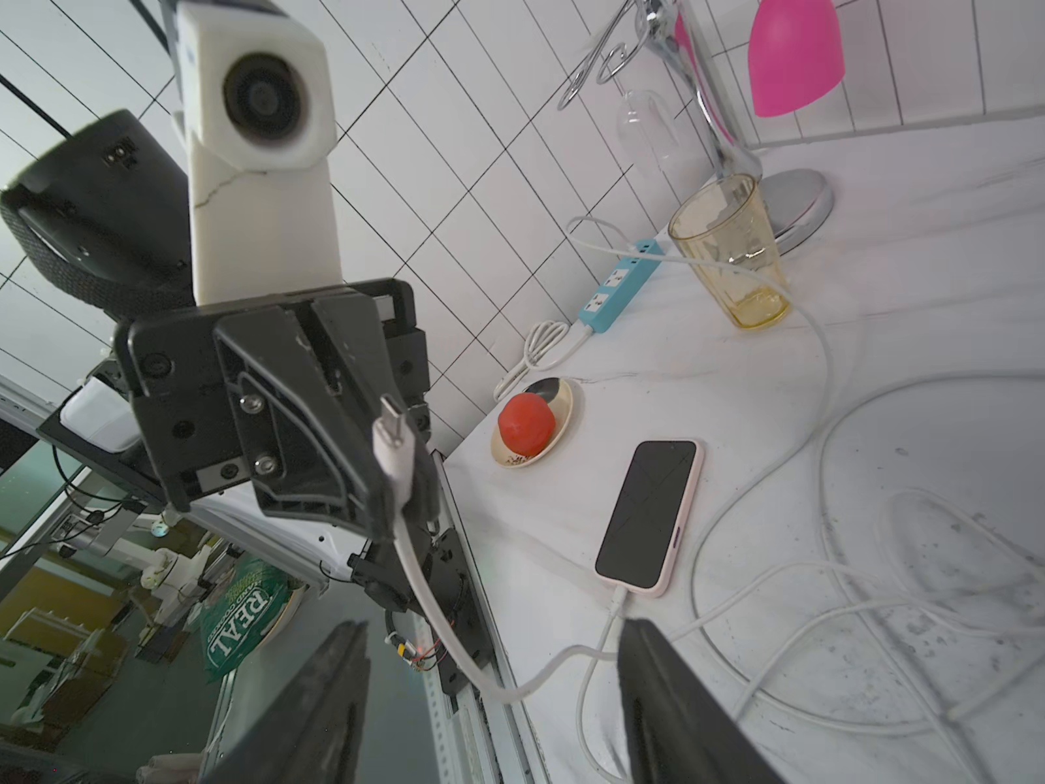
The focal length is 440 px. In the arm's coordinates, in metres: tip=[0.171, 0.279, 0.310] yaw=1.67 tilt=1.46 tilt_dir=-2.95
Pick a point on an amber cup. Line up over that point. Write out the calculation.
Amber cup: at (734, 252)
Spot straight below the gripper: below the image
Gap right in the image ≈ 0.152 m
Gap up in the image ≈ 0.377 m
Image right, in the arm's axes = (cos(yaw), sin(yaw)) = (cos(1.67), sin(1.67)) = (-0.099, 0.995)
Image up, in the arm's axes = (-sin(yaw), cos(yaw)) = (-0.995, -0.099)
Move = gap right * image right + gap up * image up = 0.152 * (-0.099, 0.995) + 0.377 * (-0.995, -0.099) = (-0.390, 0.114) m
Goal = tip + move = (0.171, 0.279) + (-0.390, 0.114) = (-0.219, 0.393) m
Length of the move = sqrt((-0.390)^2 + 0.114^2) = 0.406 m
Lined up before the move (within 0.02 m)? 0.406 >= 0.02, so no
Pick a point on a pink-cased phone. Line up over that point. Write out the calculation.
Pink-cased phone: at (646, 511)
Spot straight below the gripper: below the image
Gap right in the image ≈ -0.035 m
Gap up in the image ≈ 0.246 m
Image right, in the arm's axes = (cos(yaw), sin(yaw)) = (cos(1.67), sin(1.67)) = (-0.099, 0.995)
Image up, in the arm's axes = (-sin(yaw), cos(yaw)) = (-0.995, -0.099)
Move = gap right * image right + gap up * image up = -0.035 * (-0.099, 0.995) + 0.246 * (-0.995, -0.099) = (-0.241, -0.059) m
Goal = tip + move = (0.171, 0.279) + (-0.241, -0.059) = (-0.070, 0.220) m
Length of the move = sqrt((-0.241)^2 + (-0.059)^2) = 0.248 m
Lined up before the move (within 0.02 m)? 0.248 >= 0.02, so no
